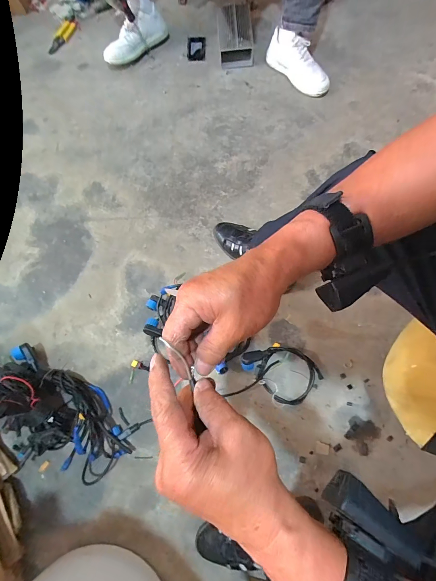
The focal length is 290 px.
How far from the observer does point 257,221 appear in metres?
0.82

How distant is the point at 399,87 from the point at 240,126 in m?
0.52

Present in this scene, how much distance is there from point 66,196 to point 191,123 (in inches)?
17.61

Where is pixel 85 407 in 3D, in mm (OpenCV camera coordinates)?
(-306, 271, 662)

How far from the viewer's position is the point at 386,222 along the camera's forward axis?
0.835ft

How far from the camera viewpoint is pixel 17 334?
0.76 metres

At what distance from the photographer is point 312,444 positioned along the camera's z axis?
0.67 meters

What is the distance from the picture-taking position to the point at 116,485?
66.1 cm

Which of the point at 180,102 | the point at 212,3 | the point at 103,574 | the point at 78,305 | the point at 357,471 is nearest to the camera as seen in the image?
the point at 103,574

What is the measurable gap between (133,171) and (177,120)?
21.3 cm

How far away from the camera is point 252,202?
84.4cm

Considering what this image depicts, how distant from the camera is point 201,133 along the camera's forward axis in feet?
2.95

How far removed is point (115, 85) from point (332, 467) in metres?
1.32

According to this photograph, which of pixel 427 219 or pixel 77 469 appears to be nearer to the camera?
pixel 427 219

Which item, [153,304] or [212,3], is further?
[212,3]

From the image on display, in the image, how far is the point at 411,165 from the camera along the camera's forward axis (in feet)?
0.81

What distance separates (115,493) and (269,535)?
61.6 cm

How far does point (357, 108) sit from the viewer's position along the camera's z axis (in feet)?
3.01

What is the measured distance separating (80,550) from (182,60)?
4.655 feet

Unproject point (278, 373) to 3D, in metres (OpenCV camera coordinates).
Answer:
(0.152, 0.207, 0.717)

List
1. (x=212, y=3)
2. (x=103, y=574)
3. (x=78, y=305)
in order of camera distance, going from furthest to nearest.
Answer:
(x=212, y=3)
(x=78, y=305)
(x=103, y=574)

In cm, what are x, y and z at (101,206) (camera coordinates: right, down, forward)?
(-34.7, -24.9, 85.0)

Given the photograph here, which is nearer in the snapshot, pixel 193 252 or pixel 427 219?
pixel 427 219
